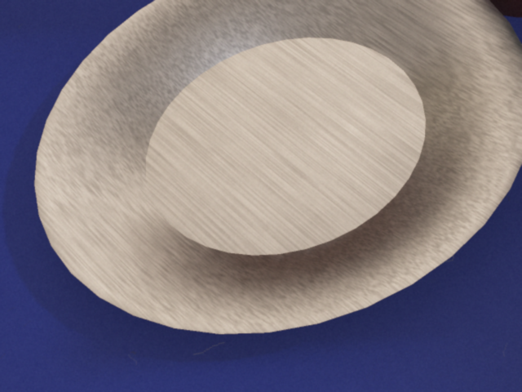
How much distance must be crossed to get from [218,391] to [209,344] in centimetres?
2.3

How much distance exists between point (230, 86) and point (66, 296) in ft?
0.417

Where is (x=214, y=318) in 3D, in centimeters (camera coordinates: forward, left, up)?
(50.3, 1.8, -4.8)

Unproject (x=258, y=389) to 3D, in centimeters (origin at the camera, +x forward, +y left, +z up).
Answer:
(49.8, 0.1, -7.4)

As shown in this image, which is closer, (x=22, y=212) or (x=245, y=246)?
(x=245, y=246)

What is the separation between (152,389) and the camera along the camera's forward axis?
50.9cm

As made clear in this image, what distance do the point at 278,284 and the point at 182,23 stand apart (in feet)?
0.553

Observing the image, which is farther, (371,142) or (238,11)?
(238,11)

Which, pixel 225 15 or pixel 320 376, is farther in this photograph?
pixel 225 15

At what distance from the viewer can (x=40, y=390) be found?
52.2 cm

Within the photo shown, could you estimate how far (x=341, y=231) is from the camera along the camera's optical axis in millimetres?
532

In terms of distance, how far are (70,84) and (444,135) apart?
0.180 meters

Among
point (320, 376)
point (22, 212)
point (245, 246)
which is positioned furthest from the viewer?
point (22, 212)

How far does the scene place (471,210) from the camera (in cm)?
50.7

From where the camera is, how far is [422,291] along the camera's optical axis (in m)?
0.508

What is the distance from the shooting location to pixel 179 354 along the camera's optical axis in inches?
20.35

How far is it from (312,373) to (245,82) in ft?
0.531

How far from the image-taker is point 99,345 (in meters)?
0.529

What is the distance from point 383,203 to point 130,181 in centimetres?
11.6

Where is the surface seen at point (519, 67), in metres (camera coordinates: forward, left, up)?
(0.548, -0.110, 0.054)

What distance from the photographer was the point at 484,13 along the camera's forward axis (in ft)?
1.883

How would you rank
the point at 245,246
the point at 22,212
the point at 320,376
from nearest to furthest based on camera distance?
the point at 320,376
the point at 245,246
the point at 22,212

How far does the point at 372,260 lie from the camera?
50.8 cm
